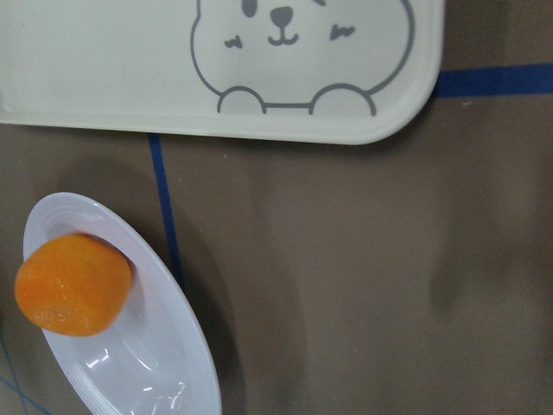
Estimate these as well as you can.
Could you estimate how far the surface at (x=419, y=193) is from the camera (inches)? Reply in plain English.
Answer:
Measured from the camera, the surface at (x=419, y=193) is 6.7 inches away.
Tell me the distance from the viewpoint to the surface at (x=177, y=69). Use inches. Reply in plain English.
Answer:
The picture puts the surface at (x=177, y=69) at a depth of 8.8 inches.
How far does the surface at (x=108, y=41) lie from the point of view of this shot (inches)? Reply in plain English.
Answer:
Seen from the camera, the surface at (x=108, y=41) lies at a depth of 9.8 inches.
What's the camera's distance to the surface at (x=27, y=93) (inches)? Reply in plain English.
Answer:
The camera is separated from the surface at (x=27, y=93) by 12.6 inches.
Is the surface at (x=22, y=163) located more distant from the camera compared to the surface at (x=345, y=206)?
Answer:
Yes
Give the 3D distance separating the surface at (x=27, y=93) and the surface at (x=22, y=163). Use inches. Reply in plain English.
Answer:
The distance from the surface at (x=27, y=93) to the surface at (x=22, y=163) is 3.0 inches.
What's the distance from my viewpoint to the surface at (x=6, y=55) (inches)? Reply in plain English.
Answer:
The surface at (x=6, y=55) lies at roughly 12.6 inches from the camera.
